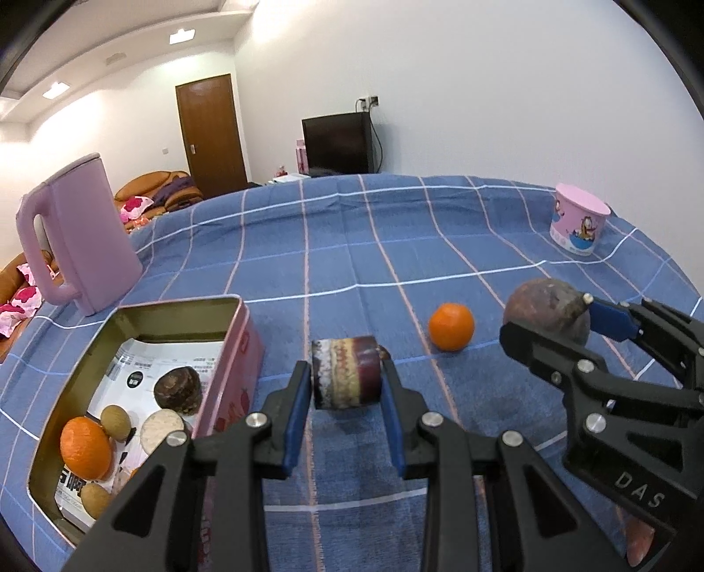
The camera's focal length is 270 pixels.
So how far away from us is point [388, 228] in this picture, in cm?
About 34.5 cm from the camera.
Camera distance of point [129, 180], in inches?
Its depth is about 104.0 in.
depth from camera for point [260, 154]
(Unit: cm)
Around 317.7 cm.
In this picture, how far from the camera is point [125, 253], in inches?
Estimated at 11.8 in.
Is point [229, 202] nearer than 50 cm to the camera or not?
yes
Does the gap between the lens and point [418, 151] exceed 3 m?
no
